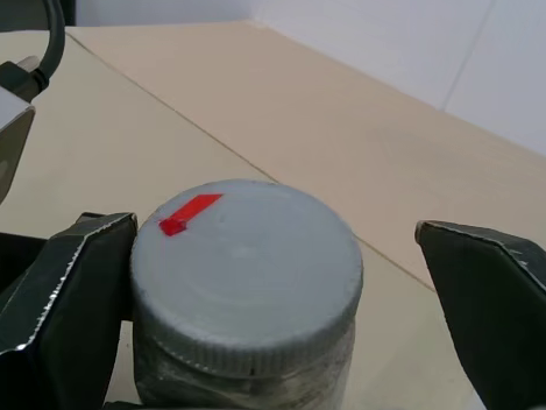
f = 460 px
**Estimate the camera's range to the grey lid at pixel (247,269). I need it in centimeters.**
8.0 centimeters

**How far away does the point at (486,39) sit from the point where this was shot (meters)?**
0.617 meters

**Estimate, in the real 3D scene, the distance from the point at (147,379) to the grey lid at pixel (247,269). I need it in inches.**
1.2 inches

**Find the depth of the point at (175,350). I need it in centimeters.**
7.6 centimeters

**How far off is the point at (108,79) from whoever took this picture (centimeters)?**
49.9 centimeters

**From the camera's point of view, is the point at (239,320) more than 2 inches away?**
yes

